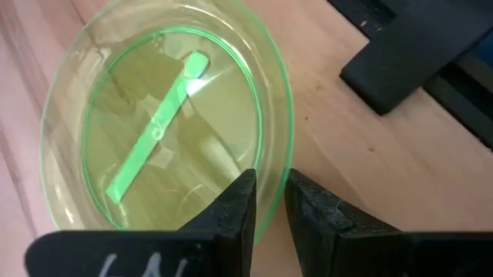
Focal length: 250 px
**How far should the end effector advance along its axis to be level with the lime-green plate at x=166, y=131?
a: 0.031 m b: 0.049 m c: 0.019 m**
a

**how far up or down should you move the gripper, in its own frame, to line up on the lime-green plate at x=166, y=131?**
0.015 m up

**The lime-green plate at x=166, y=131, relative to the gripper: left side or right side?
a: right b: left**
b

